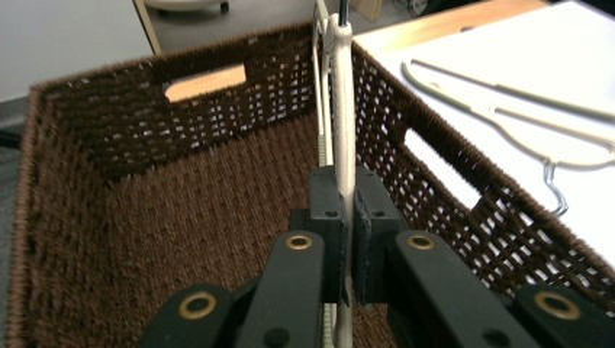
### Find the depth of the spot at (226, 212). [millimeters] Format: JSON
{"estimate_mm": 303}

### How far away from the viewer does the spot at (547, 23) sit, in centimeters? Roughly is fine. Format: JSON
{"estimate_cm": 57}

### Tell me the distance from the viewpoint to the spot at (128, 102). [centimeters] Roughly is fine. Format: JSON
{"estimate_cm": 27}

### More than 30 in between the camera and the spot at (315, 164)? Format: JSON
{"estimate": false}

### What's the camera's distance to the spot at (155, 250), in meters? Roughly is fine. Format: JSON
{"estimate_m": 0.28}

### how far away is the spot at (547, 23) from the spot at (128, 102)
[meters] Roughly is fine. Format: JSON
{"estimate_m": 0.70}

